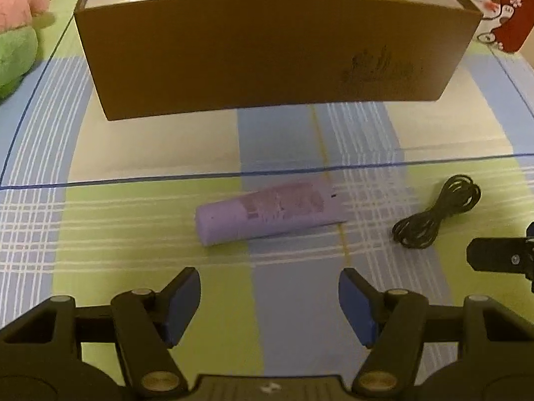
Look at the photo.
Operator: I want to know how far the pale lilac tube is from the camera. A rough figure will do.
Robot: Roughly 0.27 meters.
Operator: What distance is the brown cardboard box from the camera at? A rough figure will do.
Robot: Depth: 0.26 meters.
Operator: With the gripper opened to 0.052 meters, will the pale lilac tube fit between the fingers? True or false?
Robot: true
